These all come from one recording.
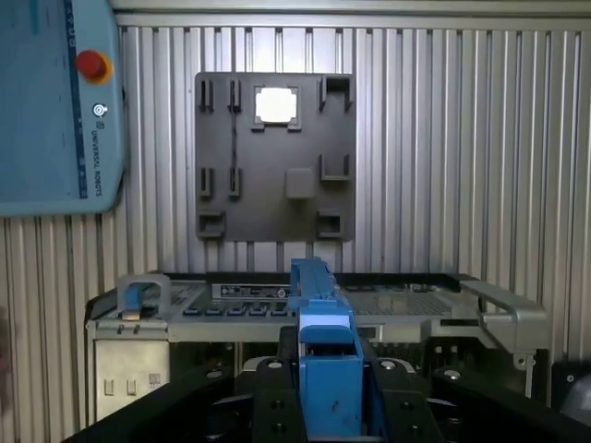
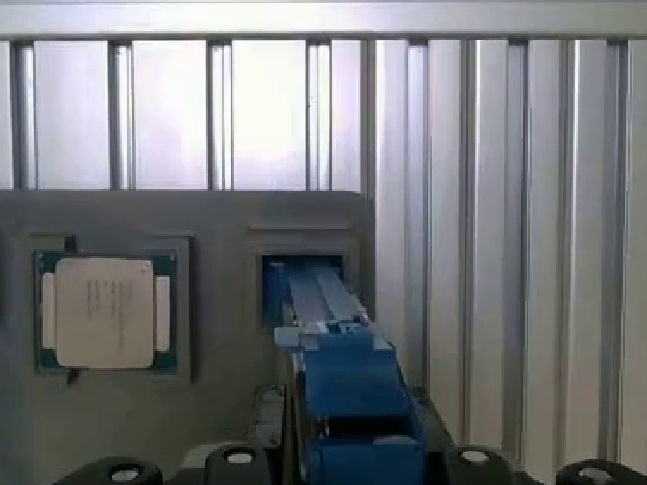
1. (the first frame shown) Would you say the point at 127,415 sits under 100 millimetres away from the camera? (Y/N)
Y.
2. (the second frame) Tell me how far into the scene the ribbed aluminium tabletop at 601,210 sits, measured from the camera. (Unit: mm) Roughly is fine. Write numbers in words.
Two hundred seventy-eight millimetres.
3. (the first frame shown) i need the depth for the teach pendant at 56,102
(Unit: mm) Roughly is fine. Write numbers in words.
Four hundred thirty-two millimetres.
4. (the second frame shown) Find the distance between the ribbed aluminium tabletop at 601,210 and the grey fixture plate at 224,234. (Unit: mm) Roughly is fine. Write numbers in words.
One hundred fifty-two millimetres.
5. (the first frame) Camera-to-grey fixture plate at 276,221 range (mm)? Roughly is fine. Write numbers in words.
Four hundred seventy-six millimetres.
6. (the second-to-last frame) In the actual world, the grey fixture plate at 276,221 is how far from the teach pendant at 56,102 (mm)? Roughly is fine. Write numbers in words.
Three hundred two millimetres.
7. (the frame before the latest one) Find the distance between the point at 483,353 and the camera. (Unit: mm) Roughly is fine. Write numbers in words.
Four hundred eighteen millimetres.
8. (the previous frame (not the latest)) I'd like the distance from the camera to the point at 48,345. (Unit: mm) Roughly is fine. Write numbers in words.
Four hundred ninety-two millimetres.
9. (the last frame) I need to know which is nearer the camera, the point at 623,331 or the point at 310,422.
The point at 310,422.
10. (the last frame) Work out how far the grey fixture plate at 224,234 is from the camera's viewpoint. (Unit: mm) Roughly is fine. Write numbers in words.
Two hundred sixty-four millimetres.
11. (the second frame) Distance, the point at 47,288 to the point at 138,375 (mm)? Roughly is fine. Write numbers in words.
Fifty-one millimetres.
